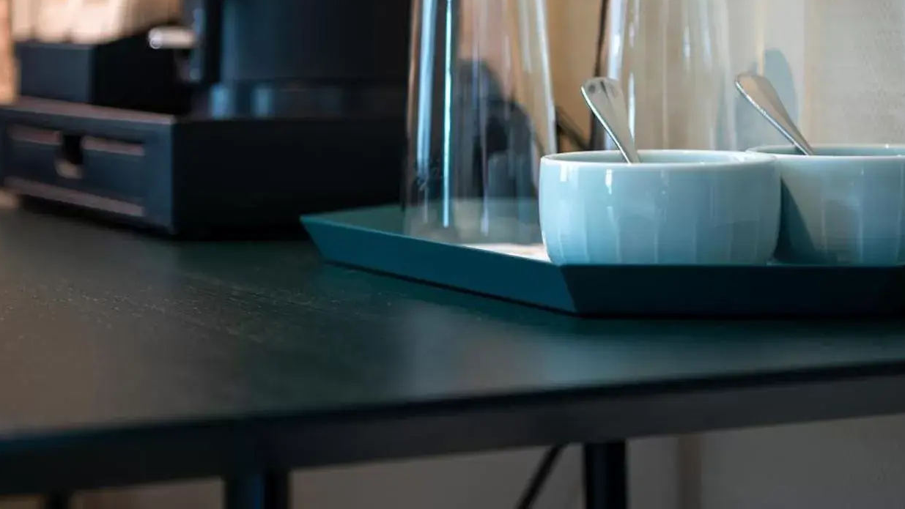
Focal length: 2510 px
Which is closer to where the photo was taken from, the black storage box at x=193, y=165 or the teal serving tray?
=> the teal serving tray
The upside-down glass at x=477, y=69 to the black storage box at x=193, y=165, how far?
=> 17 cm
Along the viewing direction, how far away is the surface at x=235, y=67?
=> 118 cm
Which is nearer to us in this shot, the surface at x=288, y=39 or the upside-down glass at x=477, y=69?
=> the upside-down glass at x=477, y=69
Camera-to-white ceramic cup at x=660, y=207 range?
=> 90 cm
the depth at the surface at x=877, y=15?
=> 106 cm
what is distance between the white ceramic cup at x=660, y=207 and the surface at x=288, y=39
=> 31 cm
